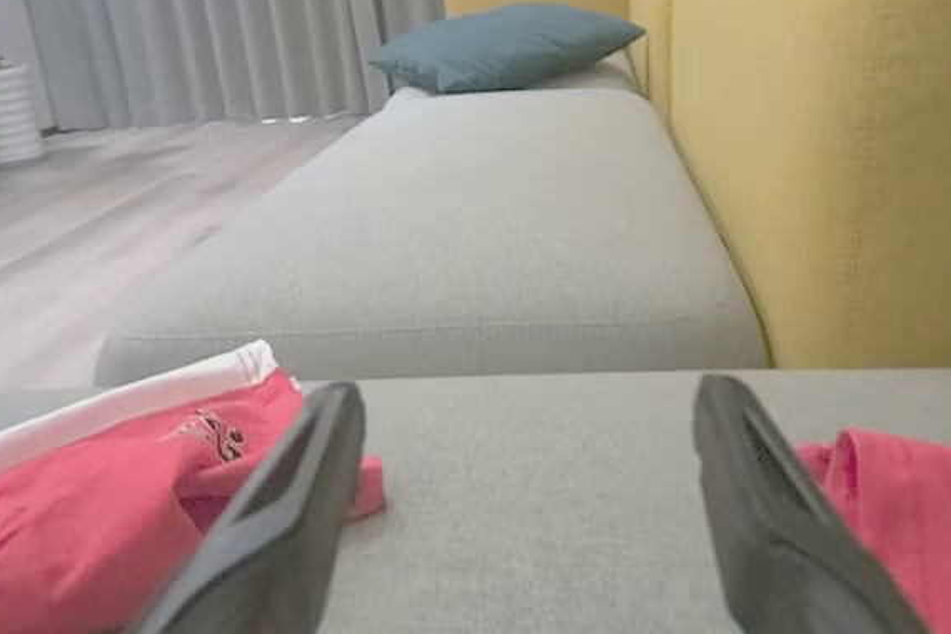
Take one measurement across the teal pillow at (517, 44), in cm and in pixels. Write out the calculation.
Real span ≈ 53.4 cm
Edges: (389, 75), (624, 20)
Span in pixels = √((624 - 389)² + (75 - 20)²) = 241 px
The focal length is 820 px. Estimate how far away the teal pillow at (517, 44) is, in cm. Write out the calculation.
Depth = focal length · real span / span in pixels = 820 · 53.4 / 241 = 181.7 cm
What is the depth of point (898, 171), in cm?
51.3
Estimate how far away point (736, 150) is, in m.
0.823
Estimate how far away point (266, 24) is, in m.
3.698
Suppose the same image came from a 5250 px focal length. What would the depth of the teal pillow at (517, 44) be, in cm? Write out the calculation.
Depth = focal length · real span / span in pixels = 5250 · 53.4 / 241 = 1163.3 cm
